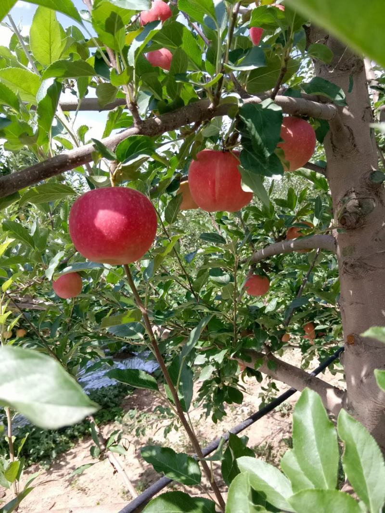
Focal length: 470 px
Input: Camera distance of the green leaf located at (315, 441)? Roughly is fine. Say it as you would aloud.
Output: fourteen inches
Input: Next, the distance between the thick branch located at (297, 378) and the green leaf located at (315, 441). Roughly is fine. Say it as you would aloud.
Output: nineteen inches
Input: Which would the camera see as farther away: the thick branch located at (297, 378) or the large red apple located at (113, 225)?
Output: the thick branch
